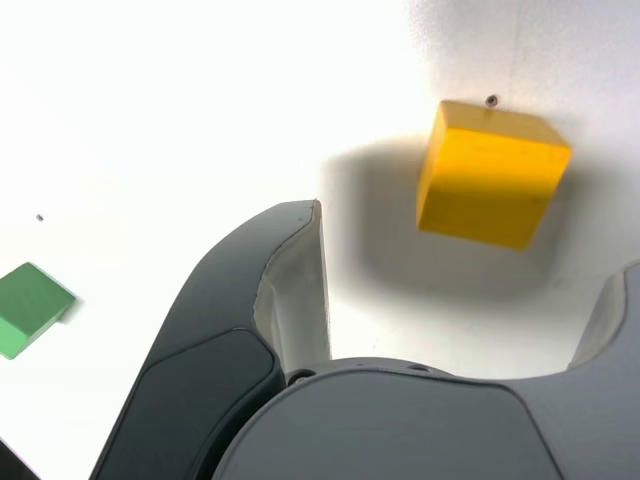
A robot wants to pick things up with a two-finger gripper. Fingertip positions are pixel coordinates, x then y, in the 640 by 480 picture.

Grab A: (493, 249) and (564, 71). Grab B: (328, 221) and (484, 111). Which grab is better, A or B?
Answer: A

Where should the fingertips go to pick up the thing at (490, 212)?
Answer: [[441, 57], [483, 251]]

